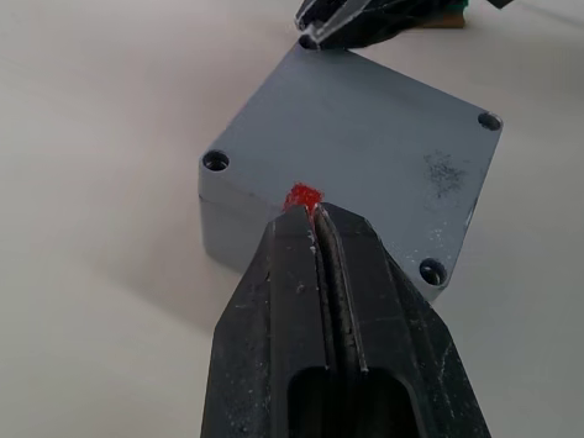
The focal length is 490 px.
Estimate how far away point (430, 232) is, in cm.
13.2
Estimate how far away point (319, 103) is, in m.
0.151
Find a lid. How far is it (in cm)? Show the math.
Pixel: (363, 152)
Edges: (241, 111), (474, 204)
Size in pixels = sqrt((474 - 241)^2 + (204 - 111)^2) = 251 px
Real size: about 7.4 cm
Depth = focal length * real size / size in pixels = 490 * 7.4 / 251 = 14.4 cm
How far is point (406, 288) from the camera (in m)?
0.069
